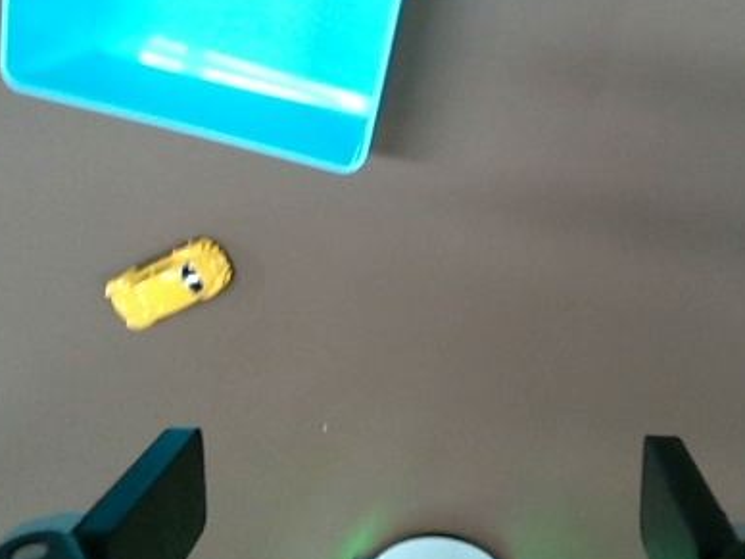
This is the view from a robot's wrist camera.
(1) how wide would u say the yellow beetle car is
Round it.
Solution: Best guess: 5 cm.
(2) Whats the length of the yellow beetle car
Round it.
Solution: Maybe 11 cm.
(3) At what distance from the camera does the yellow beetle car appear? Round it.
Solution: About 59 cm from the camera.
